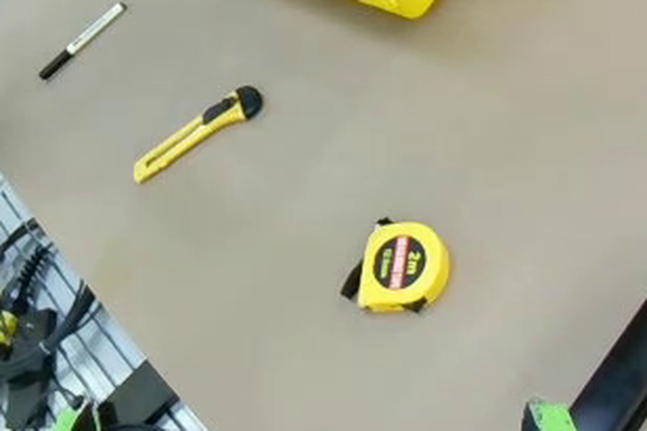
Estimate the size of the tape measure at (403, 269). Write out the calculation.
True size ≈ 6.5 cm
Edges: (383, 310), (426, 224)
Apparent size = √((426 - 383)² + (310 - 224)²) = 96 px
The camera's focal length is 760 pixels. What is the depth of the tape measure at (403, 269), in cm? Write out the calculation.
Depth = focal length · true size / apparent size = 760 · 6.5 / 96 = 51.5 cm
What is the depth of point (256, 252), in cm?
59.8
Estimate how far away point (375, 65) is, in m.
0.623
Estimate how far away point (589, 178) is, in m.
0.481
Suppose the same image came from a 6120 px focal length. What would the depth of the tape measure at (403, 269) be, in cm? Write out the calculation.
Depth = focal length · true size / apparent size = 6120 · 6.5 / 96 = 414.4 cm
